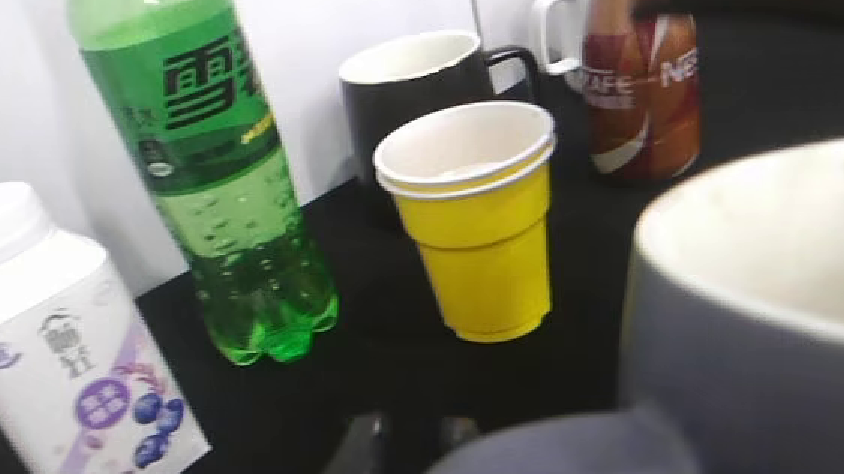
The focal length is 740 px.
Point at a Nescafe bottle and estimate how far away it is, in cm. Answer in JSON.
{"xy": [643, 74], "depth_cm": 37.1}
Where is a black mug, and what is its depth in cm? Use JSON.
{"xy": [419, 89], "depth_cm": 37.4}
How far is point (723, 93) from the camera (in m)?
0.461
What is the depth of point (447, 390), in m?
0.282
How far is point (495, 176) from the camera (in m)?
0.260
